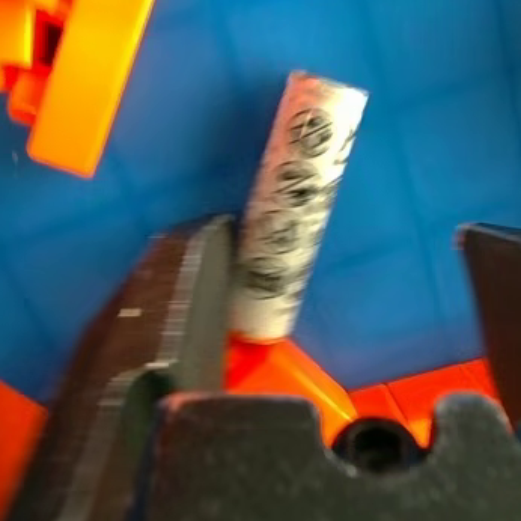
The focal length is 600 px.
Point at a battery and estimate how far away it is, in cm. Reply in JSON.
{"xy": [321, 112], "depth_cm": 9.6}
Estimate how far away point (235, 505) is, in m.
0.050
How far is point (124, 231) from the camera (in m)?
0.107
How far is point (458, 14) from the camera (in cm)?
11.0
